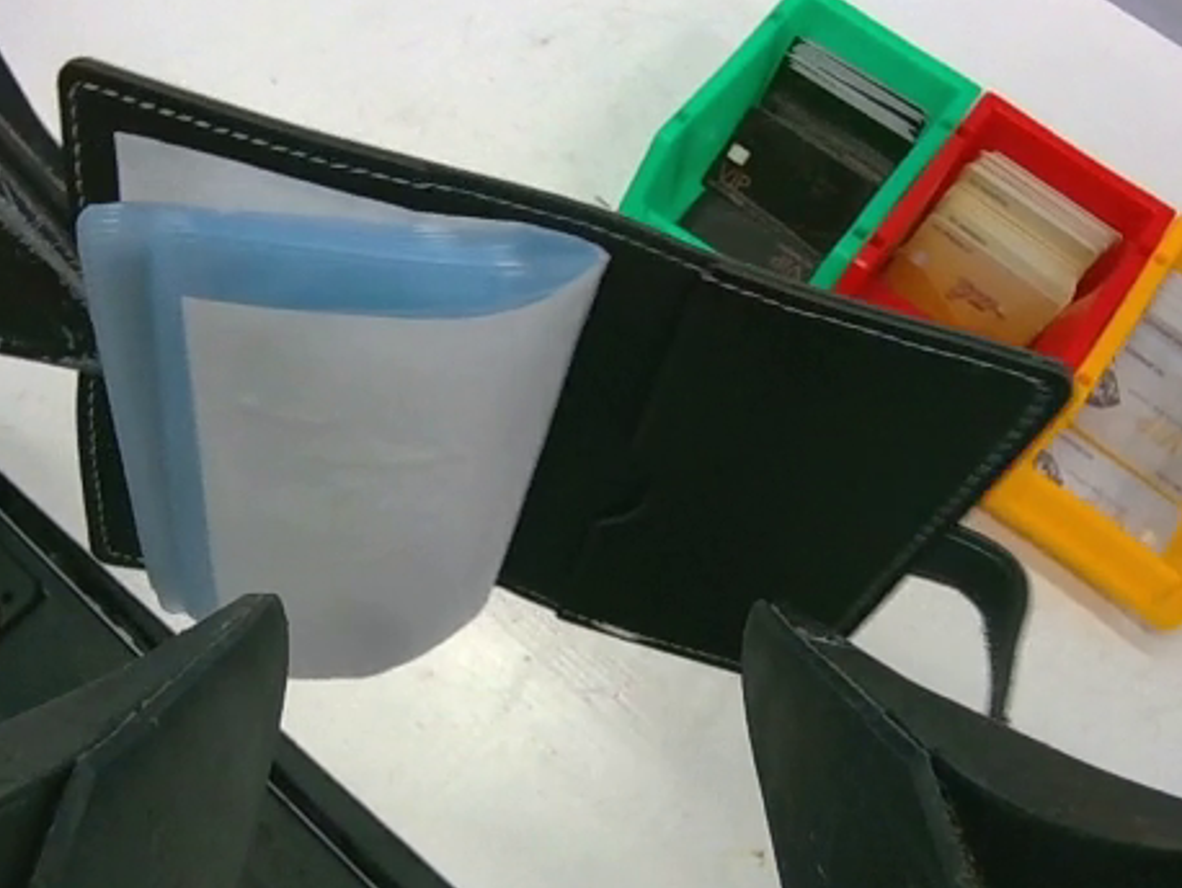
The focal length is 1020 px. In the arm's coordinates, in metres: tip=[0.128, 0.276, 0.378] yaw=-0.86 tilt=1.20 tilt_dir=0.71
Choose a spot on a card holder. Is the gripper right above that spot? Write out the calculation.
Card holder: at (762, 437)
Where the gripper would land: (507, 774)
Error right in the picture ≈ 0.039 m
Error up in the picture ≈ 0.028 m
Picture right, in the arm's axes = (cos(yaw), sin(yaw)) = (cos(-0.86), sin(-0.86)) = (0.652, -0.758)
Picture up, in the arm's axes = (-sin(yaw), cos(yaw)) = (0.758, 0.652)
Move = error right * picture right + error up * picture up = 0.039 * (0.652, -0.758) + 0.028 * (0.758, 0.652) = (0.047, -0.011) m
Goal = tip + move = (0.128, 0.276) + (0.047, -0.011) = (0.175, 0.265) m
Length of the move = sqrt(0.047^2 + (-0.011)^2) = 0.048 m
Lined up (within 0.02 m)? 0.048 >= 0.02, so no
